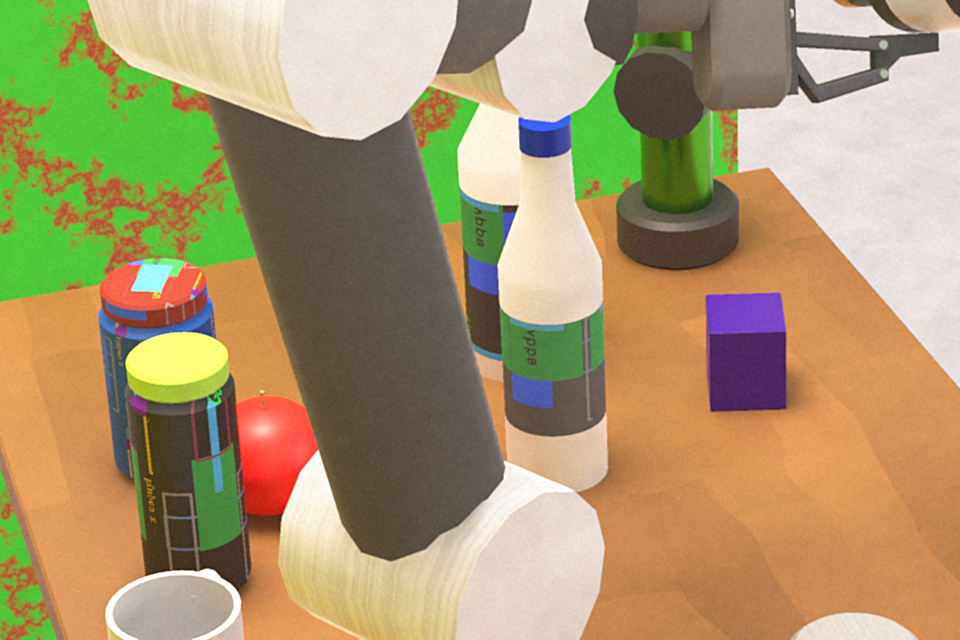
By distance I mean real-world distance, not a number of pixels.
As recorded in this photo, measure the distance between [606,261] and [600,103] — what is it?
0.19 m

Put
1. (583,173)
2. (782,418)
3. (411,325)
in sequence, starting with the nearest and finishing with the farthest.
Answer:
(411,325)
(782,418)
(583,173)

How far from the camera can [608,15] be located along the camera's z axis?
1640 mm

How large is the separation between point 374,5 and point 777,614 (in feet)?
2.06

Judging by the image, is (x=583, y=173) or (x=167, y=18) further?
(x=583, y=173)

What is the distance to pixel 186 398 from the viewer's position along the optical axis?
1.79m

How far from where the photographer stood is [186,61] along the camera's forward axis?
1329 millimetres

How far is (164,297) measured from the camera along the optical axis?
1924 millimetres

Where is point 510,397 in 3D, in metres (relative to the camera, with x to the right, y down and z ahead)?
(0.018, 0.045, 1.935)

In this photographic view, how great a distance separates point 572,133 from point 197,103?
278mm

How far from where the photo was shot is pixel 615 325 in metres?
2.13

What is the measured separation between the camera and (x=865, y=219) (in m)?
4.12

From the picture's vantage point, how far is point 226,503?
183.5 cm

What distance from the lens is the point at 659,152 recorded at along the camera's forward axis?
7.097ft

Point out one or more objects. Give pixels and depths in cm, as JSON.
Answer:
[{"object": "bottle", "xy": [552, 320], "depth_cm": 189.3}]

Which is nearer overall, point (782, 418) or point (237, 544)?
point (237, 544)

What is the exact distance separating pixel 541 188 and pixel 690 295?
1.020ft

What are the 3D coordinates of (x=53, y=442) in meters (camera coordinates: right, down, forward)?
(-0.262, 0.075, 2.028)
